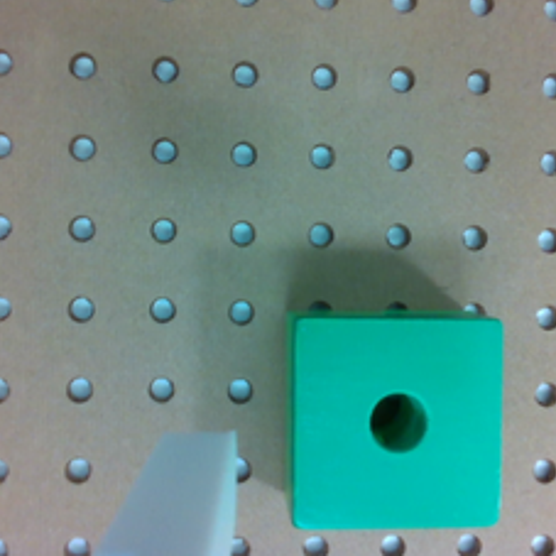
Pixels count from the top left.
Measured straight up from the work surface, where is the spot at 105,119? 0.0 inches.
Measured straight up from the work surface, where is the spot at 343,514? 1.2 inches.
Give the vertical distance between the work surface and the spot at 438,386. 1.2 inches.
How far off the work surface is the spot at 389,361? 1.2 inches.
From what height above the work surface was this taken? 9.1 inches.
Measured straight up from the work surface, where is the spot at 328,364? 1.2 inches.
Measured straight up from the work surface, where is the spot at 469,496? 1.2 inches.
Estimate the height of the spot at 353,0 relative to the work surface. 0.0 inches.
